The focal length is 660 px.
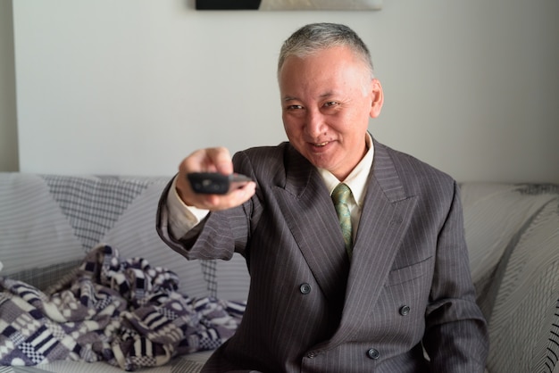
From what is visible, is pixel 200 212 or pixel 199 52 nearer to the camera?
pixel 200 212

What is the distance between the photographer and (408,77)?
2260mm

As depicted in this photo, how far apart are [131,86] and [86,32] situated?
25 cm

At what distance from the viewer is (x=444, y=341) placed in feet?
4.48

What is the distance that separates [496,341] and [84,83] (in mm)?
1662

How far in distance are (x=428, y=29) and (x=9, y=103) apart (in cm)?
161

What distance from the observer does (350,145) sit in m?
1.29

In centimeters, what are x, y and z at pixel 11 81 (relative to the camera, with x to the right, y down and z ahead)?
(-104, -41, 256)

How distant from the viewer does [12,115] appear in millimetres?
2586

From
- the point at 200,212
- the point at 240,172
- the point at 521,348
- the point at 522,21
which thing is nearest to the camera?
the point at 200,212

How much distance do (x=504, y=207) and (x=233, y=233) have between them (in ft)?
3.73

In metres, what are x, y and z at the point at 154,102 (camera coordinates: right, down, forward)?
(-0.46, -0.31, 2.40)

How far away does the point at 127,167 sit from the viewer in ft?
8.09

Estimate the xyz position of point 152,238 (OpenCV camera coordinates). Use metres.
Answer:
(-0.43, 0.18, 2.22)

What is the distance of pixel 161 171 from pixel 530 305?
4.51 feet

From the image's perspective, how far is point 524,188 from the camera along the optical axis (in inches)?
84.3

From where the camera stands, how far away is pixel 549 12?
85.3 inches

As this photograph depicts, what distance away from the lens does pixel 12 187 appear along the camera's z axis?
2312 mm

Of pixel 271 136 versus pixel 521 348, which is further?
pixel 271 136

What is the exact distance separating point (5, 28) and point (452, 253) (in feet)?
6.47

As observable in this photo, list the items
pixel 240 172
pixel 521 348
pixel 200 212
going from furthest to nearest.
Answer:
pixel 521 348 > pixel 240 172 > pixel 200 212

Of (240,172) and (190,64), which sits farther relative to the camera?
(190,64)

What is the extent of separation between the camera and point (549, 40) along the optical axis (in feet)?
7.14
